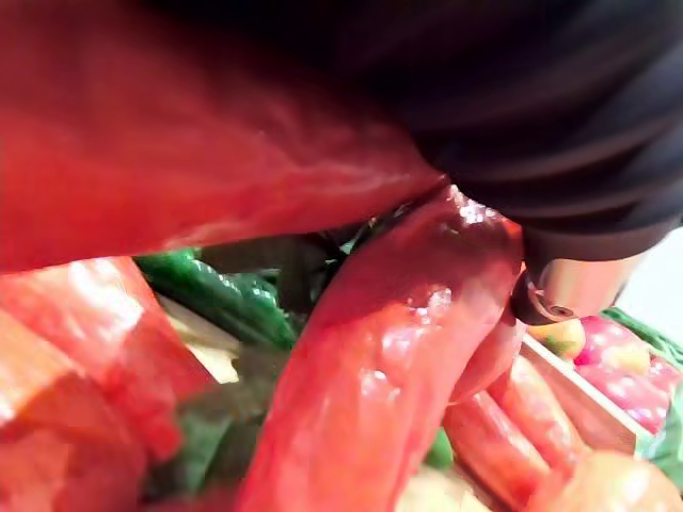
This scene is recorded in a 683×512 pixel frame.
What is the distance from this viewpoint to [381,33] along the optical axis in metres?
0.05

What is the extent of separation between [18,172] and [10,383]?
0.181ft

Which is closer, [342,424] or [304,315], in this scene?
[342,424]

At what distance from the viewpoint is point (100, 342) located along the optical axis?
8.9 centimetres

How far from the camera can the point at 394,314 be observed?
6.9 centimetres

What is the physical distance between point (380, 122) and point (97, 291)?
0.305 feet

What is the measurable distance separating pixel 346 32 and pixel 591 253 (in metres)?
0.07

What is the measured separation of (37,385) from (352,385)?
0.07 metres

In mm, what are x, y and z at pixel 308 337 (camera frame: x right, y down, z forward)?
(-9, 16, 71)

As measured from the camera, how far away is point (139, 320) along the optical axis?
9.8 cm

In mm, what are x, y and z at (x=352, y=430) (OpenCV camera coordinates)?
(1, 31, 60)

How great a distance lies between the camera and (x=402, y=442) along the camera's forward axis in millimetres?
64

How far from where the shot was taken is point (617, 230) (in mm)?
62

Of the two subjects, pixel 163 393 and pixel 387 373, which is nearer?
pixel 387 373

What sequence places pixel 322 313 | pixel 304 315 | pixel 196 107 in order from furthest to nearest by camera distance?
pixel 304 315 → pixel 322 313 → pixel 196 107

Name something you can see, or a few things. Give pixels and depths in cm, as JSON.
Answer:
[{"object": "carrots", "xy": [374, 373], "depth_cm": 6.4}]

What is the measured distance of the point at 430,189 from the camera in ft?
0.26

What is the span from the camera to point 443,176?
2.90 inches
